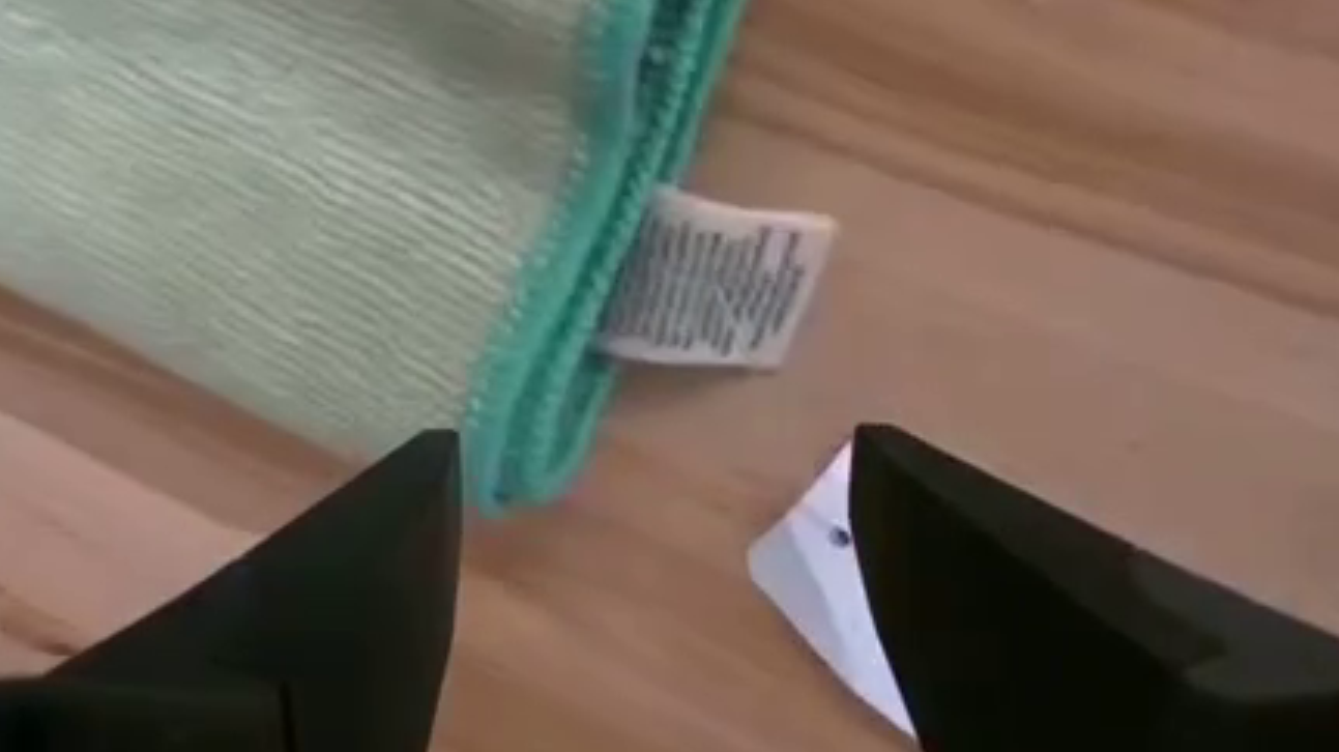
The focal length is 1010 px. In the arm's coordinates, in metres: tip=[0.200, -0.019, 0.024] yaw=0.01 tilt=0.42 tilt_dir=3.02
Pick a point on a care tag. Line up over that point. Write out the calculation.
Care tag: pixel (716, 281)
Going straight down, the gripper lands at: (747, 363)
Gap right in the image ≈ -0.005 m
Gap up in the image ≈ 0.012 m
Image right, in the arm's axes = (cos(yaw), sin(yaw)) = (cos(0.01), sin(0.01)) = (1.000, 0.010)
Image up, in the arm's axes = (-sin(yaw), cos(yaw)) = (-0.010, 1.000)
Move = gap right · image right + gap up · image up = -0.005 · (1.000, 0.010) + 0.012 · (-0.010, 1.000) = (-0.005, 0.012) m
Target = tip + move = (0.200, -0.019) + (-0.005, 0.012) = (0.195, -0.007) m
Length of the move = √((-0.005)² + 0.012²) = 0.013 m
Lined up already (within 0.02 m)? 0.013 < 0.02, so yes
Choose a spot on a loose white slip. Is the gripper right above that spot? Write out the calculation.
Loose white slip: pixel (831, 576)
Going straight down, the gripper lands at: (747, 363)
Gap right in the image ≈ 0.014 m
Gap up in the image ≈ -0.031 m
Image right, in the arm's axes = (cos(yaw), sin(yaw)) = (cos(0.01), sin(0.01)) = (1.000, 0.010)
Image up, in the arm's axes = (-sin(yaw), cos(yaw)) = (-0.010, 1.000)
Move = gap right · image right + gap up · image up = 0.014 · (1.000, 0.010) + (-0.031) · (-0.010, 1.000) = (0.014, -0.031) m
Target = tip + move = (0.200, -0.019) + (0.014, -0.031) = (0.214, -0.050) m
Length of the move = √(0.014² + (-0.031)²) = 0.034 m
Lined up (within 0.02 m)? 0.034 ≥ 0.02, so no
